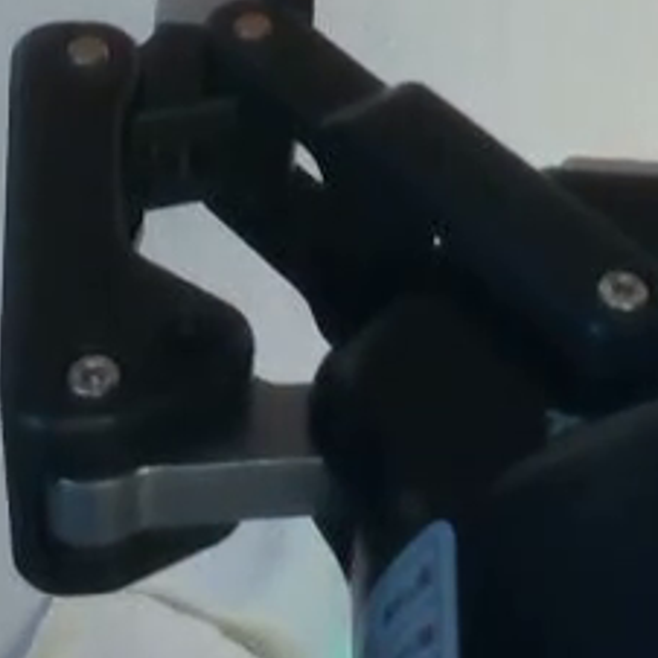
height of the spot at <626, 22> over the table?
Its height is 0.0 cm.
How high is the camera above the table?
It's 46.6 cm up.
